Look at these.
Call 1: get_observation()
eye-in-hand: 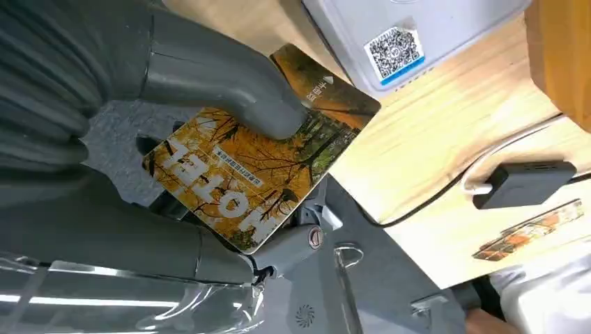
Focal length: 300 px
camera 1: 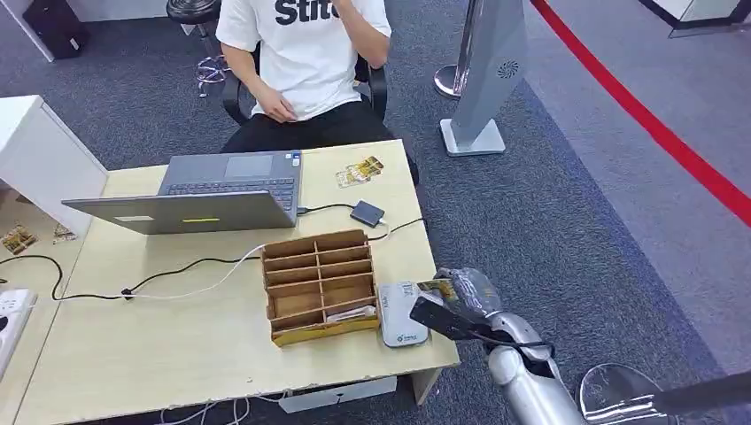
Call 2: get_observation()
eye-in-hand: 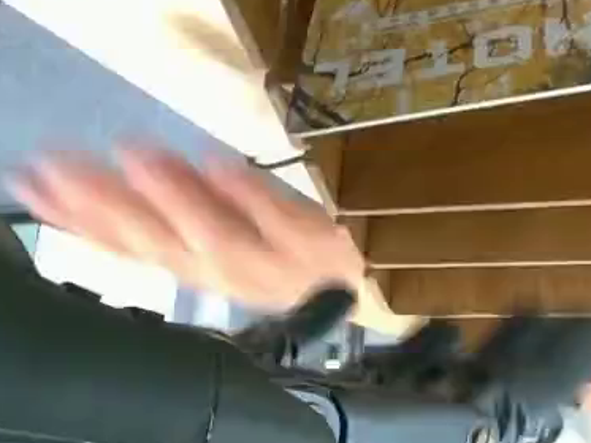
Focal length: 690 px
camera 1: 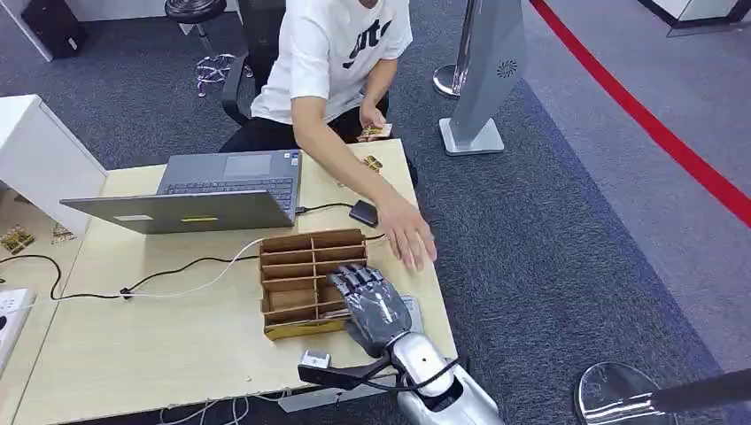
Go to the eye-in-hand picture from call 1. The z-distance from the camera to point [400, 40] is 13.4 centimeters.
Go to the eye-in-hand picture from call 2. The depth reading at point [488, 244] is 20.5 centimeters.
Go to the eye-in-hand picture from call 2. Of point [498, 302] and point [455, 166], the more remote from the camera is point [498, 302].
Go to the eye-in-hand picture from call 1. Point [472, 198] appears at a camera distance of 28.4 centimeters.
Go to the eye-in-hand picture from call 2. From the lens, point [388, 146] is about 20.7 centimeters away.
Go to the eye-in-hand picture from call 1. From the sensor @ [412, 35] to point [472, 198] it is 20.9 centimeters.
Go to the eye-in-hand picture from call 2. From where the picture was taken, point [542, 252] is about 19.6 centimeters away.
